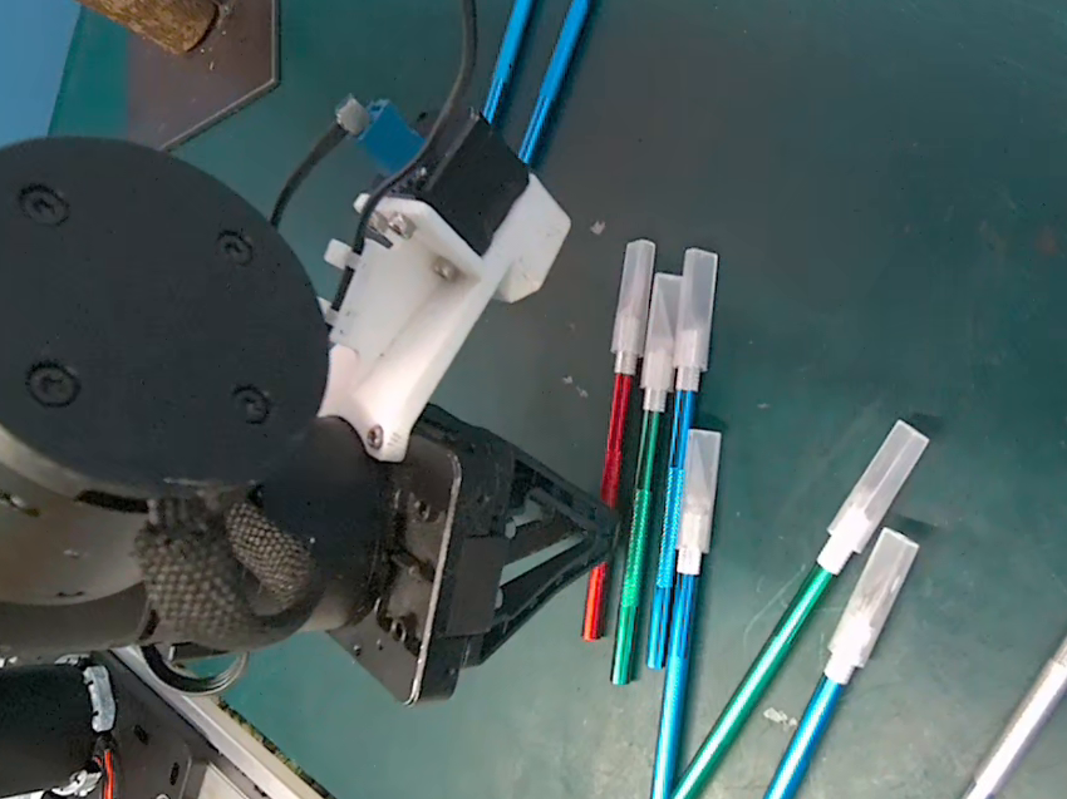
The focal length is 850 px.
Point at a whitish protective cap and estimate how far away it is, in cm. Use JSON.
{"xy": [886, 474], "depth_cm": 26.7}
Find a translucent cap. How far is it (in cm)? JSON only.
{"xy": [702, 453], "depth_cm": 30.0}
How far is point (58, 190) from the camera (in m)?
0.137
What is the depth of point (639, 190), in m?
0.334
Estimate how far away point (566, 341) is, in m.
0.343
